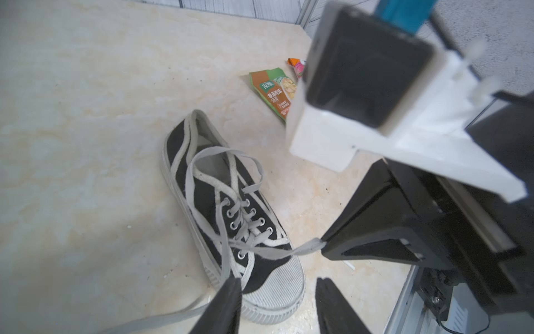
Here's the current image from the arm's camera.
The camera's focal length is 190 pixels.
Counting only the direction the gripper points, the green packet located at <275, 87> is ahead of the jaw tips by 14.7 inches.
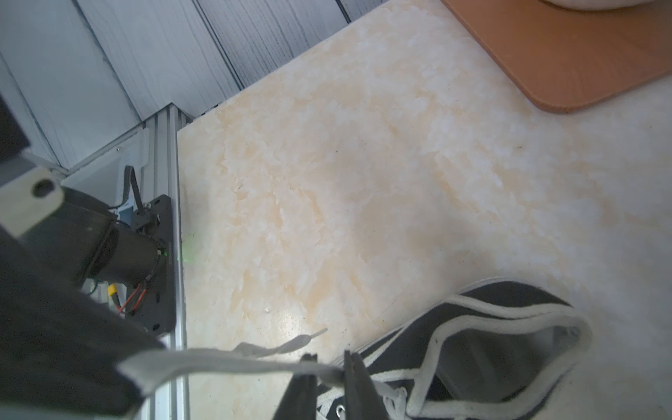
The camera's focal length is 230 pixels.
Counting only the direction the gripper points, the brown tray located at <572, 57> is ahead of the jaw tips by 8.9 inches.
